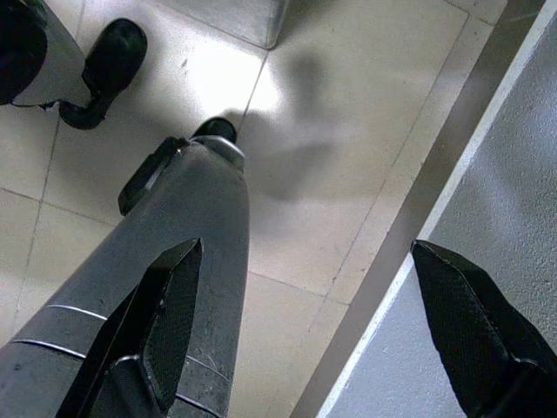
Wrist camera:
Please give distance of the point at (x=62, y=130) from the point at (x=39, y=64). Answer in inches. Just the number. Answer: 14.4
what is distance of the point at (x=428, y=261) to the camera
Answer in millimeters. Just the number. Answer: 101
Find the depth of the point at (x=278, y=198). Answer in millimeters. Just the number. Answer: 676
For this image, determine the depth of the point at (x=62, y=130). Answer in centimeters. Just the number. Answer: 61.2
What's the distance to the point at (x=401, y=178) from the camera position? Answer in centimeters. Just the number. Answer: 67.9
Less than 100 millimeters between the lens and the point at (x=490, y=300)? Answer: Yes
